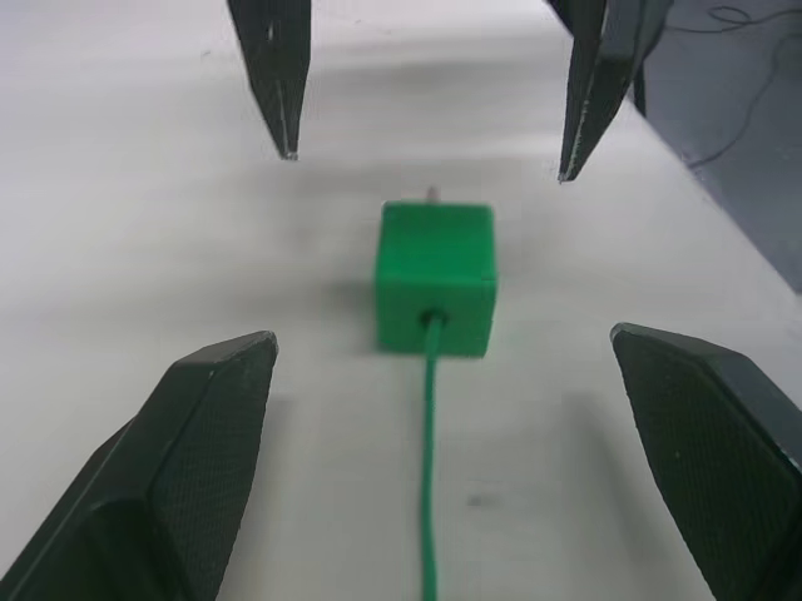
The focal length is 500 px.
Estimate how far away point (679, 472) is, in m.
0.076
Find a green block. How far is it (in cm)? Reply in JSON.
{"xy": [435, 263], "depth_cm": 11.4}
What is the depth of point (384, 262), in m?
0.115
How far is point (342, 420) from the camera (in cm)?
11.5
